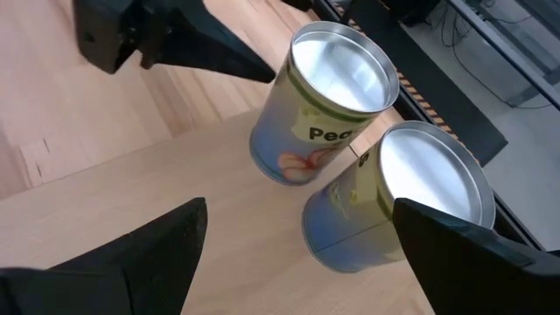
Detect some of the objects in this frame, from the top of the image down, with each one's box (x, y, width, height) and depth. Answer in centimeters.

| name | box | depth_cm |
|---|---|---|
| tin can | [250, 22, 149, 163] | 15.1 |
| tin can | [302, 121, 193, 151] | 16.2 |

